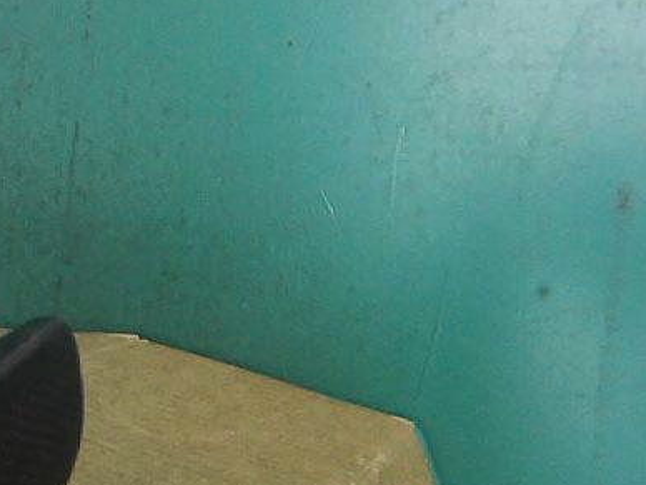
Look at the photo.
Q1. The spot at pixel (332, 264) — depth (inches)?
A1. 11.0

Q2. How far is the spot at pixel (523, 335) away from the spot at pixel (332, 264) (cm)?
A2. 6.7

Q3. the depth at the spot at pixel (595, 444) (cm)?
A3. 25.6

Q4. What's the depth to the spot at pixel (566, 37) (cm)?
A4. 24.2

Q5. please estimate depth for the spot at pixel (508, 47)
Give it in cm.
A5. 24.8

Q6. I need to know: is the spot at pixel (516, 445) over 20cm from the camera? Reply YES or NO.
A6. YES.

